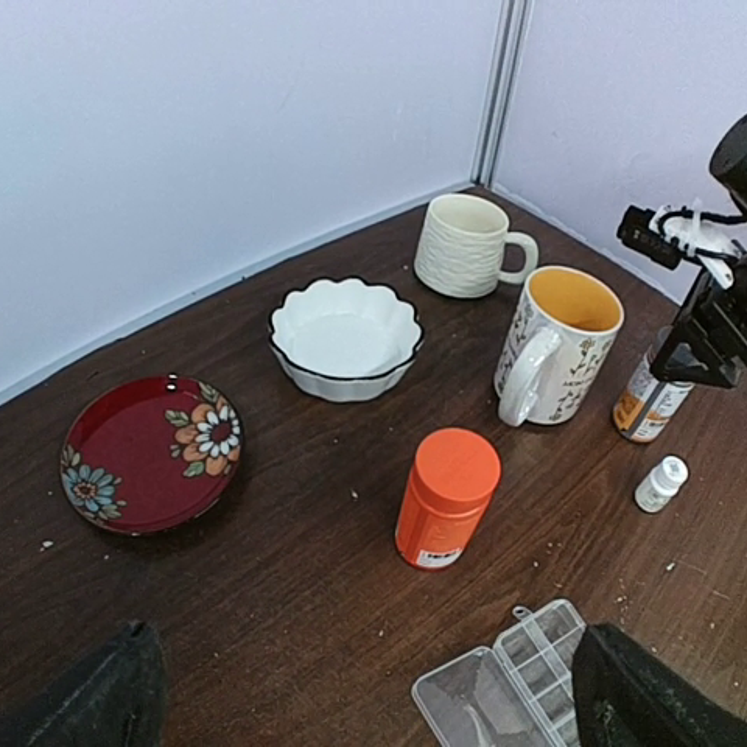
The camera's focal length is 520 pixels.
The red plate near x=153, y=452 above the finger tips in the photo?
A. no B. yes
B
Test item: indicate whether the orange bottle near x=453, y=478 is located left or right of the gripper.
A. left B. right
B
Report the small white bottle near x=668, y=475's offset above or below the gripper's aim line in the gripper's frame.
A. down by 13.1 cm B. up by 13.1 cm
A
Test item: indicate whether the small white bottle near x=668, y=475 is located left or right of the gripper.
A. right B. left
A
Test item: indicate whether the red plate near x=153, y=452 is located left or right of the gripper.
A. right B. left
B
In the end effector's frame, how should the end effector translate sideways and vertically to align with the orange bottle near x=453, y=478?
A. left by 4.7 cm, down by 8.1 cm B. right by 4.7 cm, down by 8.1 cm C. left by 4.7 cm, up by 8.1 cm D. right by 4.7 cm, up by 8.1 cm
B
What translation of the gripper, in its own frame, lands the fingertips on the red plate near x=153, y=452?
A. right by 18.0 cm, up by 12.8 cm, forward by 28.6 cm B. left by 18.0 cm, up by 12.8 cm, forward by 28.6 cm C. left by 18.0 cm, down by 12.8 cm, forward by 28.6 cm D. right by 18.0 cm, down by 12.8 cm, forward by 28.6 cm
C
